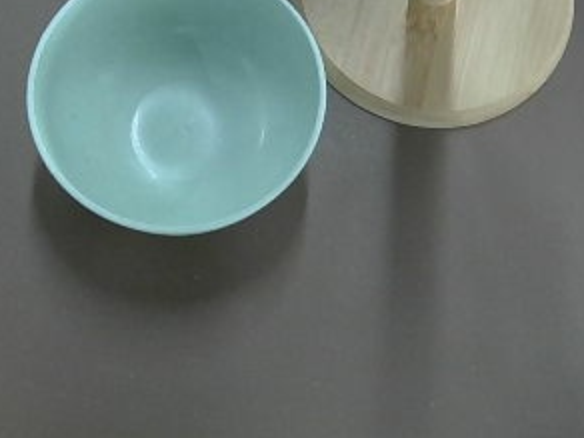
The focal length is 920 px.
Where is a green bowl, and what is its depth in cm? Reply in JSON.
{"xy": [179, 85], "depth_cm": 46.7}
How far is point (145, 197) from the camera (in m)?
0.438
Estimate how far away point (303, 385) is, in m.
0.437
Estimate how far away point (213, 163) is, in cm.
45.5
